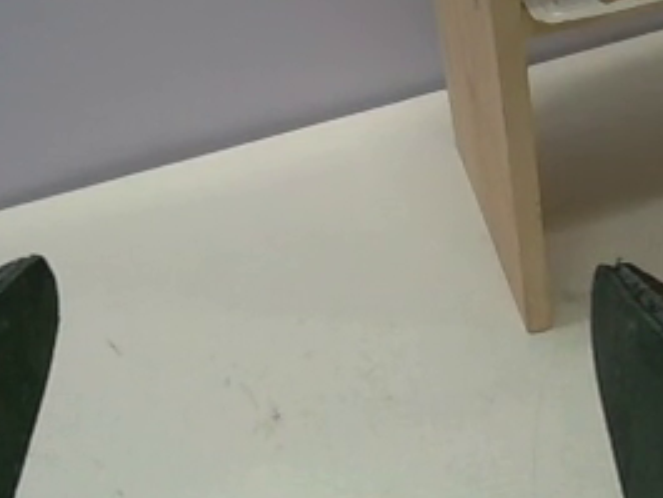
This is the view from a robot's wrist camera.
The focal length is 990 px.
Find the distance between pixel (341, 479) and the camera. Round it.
54 cm
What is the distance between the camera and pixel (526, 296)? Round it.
57 cm
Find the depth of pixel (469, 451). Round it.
54 cm
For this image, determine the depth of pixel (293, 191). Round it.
73 cm
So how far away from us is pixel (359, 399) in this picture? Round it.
58 cm
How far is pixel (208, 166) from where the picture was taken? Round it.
78 cm
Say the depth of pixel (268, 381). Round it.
60 cm
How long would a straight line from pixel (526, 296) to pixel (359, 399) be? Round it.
11 cm
